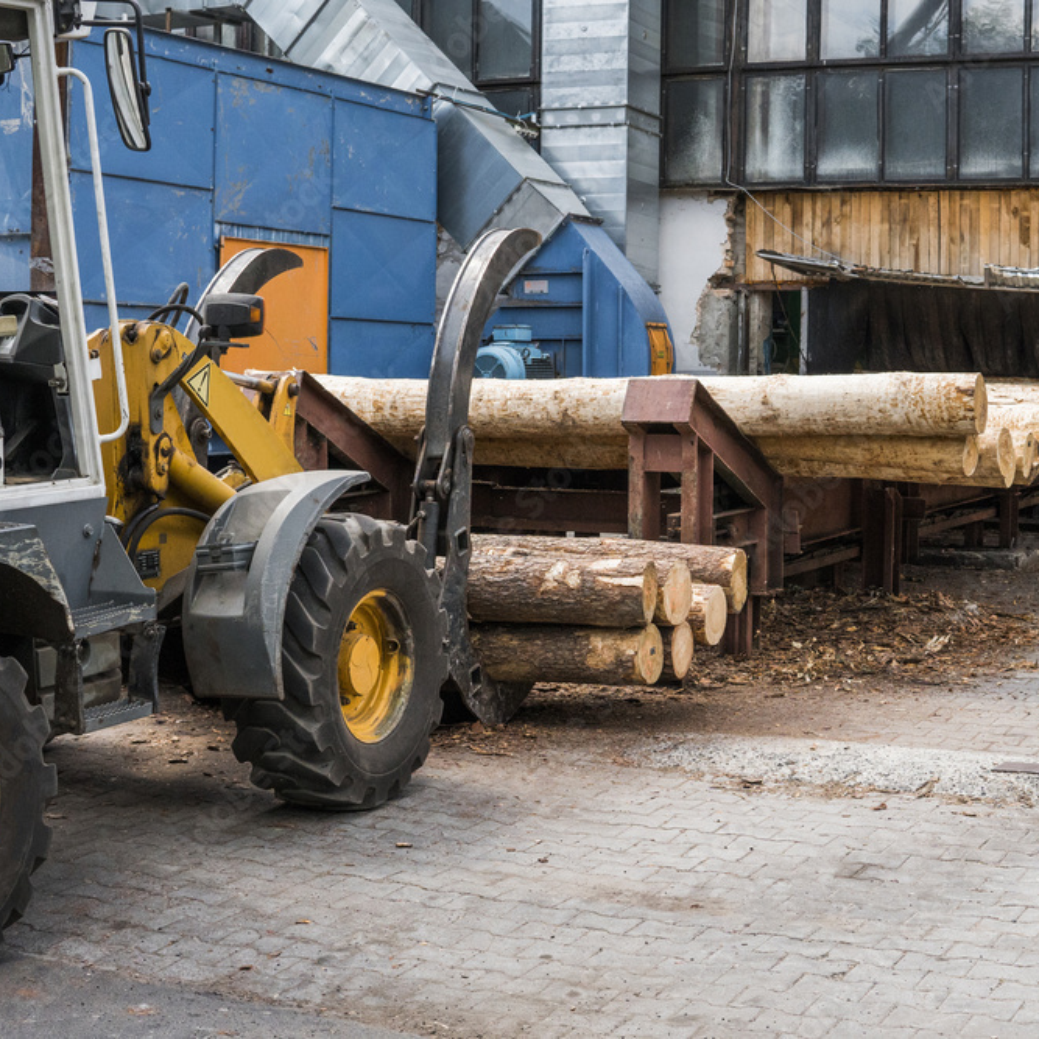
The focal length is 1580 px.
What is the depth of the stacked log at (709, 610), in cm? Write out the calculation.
Edge pixels: (712, 583), (703, 644)
Physical size ≈ 30.5 cm
Apparent size = √((712 − 703)² + (644 − 583)²) = 62 px
Depth = focal length × physical size ÷ apparent size = 1580 × 30.5 ÷ 62 = 777.3 cm
